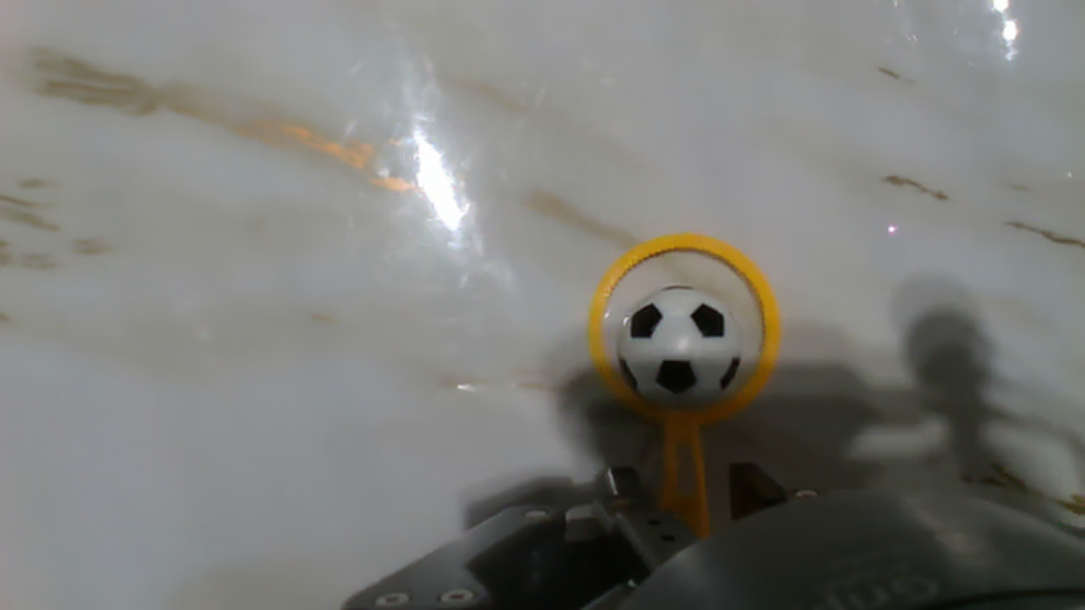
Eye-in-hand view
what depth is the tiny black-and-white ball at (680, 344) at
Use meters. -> 0.21
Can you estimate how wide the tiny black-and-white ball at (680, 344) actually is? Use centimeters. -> 3
